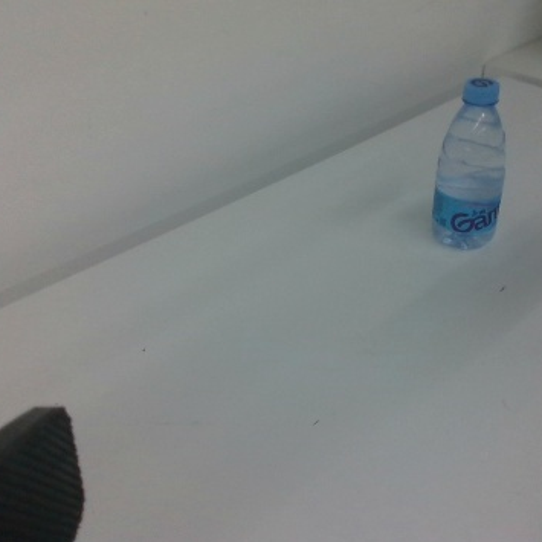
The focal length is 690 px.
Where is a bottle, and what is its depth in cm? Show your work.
Pixel: (471, 154)
Edges: (460, 247), (484, 78)
Span in pixels = √((484 - 460)² + (247 - 78)²) = 171 px
Physical span ≈ 16.3 cm
Distance = focal length · physical span / span in pixels = 690 · 16.3 / 171 = 65.8 cm
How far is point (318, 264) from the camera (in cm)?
67.6
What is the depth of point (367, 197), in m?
0.77
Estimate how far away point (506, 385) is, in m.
0.55
